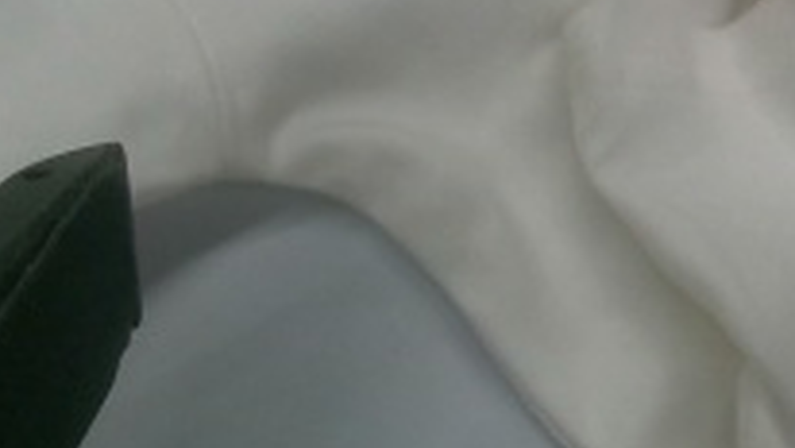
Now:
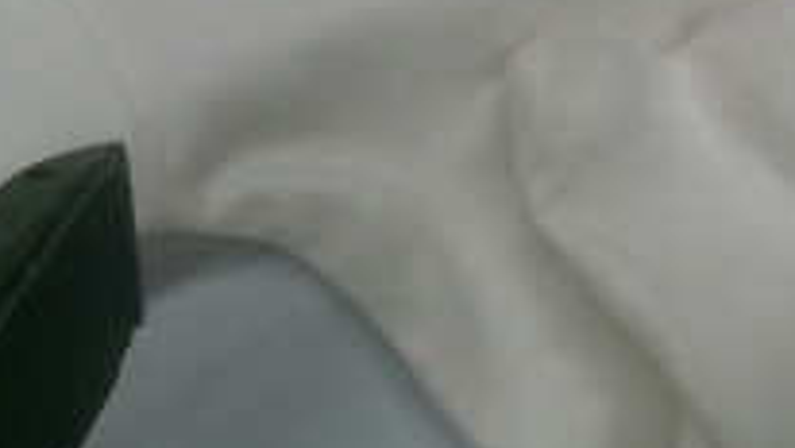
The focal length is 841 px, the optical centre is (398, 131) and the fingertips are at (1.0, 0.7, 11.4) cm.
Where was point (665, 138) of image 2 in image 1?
[717, 107]
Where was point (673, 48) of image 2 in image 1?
[724, 22]
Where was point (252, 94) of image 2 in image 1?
[317, 48]
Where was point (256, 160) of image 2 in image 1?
[322, 113]
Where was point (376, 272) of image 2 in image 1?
[437, 227]
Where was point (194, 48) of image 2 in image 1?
[259, 3]
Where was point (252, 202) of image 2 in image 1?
[317, 154]
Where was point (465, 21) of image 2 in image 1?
out of view
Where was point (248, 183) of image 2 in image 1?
[314, 135]
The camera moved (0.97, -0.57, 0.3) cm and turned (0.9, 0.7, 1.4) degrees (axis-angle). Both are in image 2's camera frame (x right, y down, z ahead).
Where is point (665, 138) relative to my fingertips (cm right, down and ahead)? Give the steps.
Match in image 1: (717, 107)
Lens distortion: small
With the camera's turn undone = (717, 107) rotated by (-0.9, -0.7, -1.4) degrees = (705, 113)
Parallax in x = 705 - 665 = 40 px
Pixels from centre = 705 - 398 = 307 px
Depth = (focal length · move right - pixels from centre · move ahead) / parallax = (841 · 0.97 - 307 · 0.3) / 40 = (815.77 - 92.1) / 40 = 723.67 / 40 = 18.1 cm
Right of the camera = (x - centre x) · depth / focal length = (665 - 398) · 18.1 / 841 = 5.7 cm
Down from the camera = (y - centre y) · depth / focal length = (138 - 131) · 18.1 / 841 = 0.2 cm
Offset = (right, down, depth) - fingertips = (5.7, 0.2, 18.1) - (1.0, 0.7, 11.4) = (4.7, -0.5, 6.7) cm
Is that point where the fingertips would close? no
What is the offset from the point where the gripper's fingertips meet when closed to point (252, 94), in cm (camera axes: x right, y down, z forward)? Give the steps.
Match in image 1: (317, 48)
Lens distortion: small
With the camera's turn undone = (317, 48) rotated by (-0.9, -0.7, -1.4) degrees = (305, 63)
Parallax in x = 305 - 252 = 53 px
Pixels from centre = 305 - 398 = -93 px
Depth = (focal length · move right - pixels from centre · move ahead) / parallax = (841 · 0.97 - (-93) · 0.3) / 53 = (815.77 - (-27.9)) / 53 = 843.67 / 53 = 15.9 cm
Right of the camera = (x - centre x) · depth / focal length = (252 - 398) · 15.9 / 841 = -2.8 cm
Down from the camera = (y - centre y) · depth / focal length = (94 - 131) · 15.9 / 841 = -0.7 cm
Offset = (right, down, depth) - fingertips = (-2.8, -0.7, 15.9) - (1.0, 0.7, 11.4) = (-3.8, -1.4, 4.5) cm
Is that point where the fingertips would close? no
